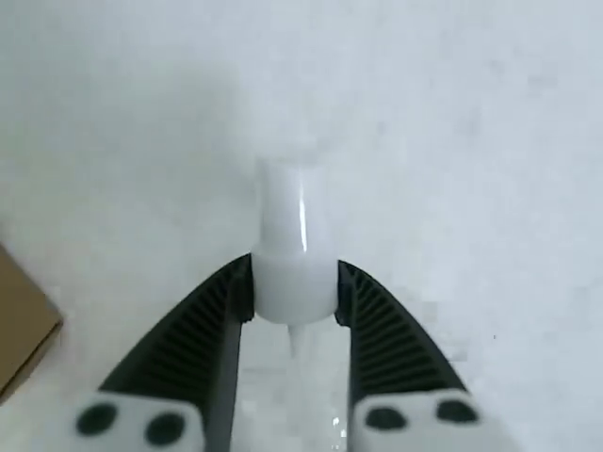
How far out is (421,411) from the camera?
0.256 feet

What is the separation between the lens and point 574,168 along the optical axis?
0.515ft

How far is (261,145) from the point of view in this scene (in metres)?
0.157

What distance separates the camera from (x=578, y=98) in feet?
0.479

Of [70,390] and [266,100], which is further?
[70,390]

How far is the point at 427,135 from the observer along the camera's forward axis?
0.154 m

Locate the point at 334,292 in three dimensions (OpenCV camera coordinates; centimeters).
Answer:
(0.7, 2.1, 13.2)

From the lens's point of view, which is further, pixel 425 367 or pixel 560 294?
pixel 560 294

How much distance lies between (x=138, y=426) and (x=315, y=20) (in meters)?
0.123

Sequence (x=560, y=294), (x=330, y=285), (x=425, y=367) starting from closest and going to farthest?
(x=425, y=367) → (x=330, y=285) → (x=560, y=294)

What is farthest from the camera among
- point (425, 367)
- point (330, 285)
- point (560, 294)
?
point (560, 294)

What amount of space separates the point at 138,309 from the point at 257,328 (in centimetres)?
5.6

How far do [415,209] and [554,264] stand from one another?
63mm

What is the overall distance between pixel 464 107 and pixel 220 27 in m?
0.087

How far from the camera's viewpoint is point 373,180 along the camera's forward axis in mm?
163

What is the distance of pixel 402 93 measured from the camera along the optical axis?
14.7cm

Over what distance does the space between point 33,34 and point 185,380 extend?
131 mm

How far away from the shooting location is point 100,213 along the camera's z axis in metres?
0.175

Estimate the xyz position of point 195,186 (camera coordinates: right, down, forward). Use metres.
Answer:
(-0.045, -0.015, 0.165)

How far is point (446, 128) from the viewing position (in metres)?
0.153

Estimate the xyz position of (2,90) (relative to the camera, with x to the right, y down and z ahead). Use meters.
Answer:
(-0.111, -0.049, 0.152)

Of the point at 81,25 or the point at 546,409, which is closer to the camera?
the point at 81,25
